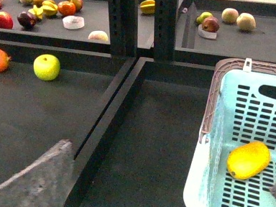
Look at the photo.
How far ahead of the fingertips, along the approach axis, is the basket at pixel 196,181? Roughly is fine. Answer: ~7 inches.
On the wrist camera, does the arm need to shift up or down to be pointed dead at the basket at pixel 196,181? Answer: Down.
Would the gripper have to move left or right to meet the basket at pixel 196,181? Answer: Right.
